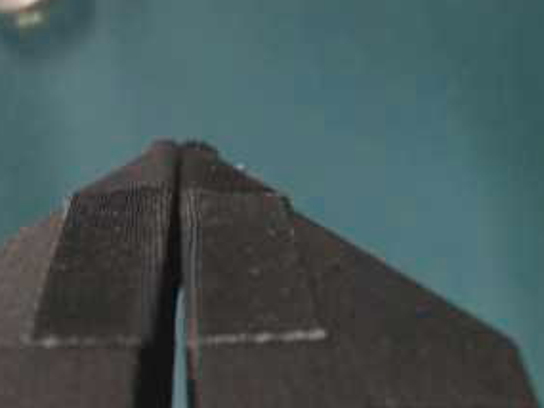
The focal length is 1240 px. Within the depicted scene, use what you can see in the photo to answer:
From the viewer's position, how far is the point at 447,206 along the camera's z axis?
28.6cm

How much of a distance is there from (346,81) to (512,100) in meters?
0.038

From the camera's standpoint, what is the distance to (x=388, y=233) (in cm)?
28.7

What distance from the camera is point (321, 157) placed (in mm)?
287

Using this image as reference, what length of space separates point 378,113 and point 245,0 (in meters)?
0.041

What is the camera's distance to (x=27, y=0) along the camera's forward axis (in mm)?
280

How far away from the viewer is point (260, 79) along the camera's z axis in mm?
288

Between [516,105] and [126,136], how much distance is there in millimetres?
90

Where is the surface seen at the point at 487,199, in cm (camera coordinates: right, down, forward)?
(4.9, -0.1, 28.6)

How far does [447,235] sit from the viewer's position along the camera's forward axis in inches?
11.26

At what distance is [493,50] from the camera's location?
0.287 m

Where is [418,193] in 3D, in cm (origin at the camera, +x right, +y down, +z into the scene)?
(3.4, -0.2, 28.7)

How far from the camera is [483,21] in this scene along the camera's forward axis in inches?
11.31

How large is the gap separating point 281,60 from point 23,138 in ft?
0.208

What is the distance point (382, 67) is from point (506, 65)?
0.092 ft

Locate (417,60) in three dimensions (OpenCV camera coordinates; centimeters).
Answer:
(3.3, -3.3, 28.7)

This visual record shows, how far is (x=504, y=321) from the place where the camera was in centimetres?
28.5
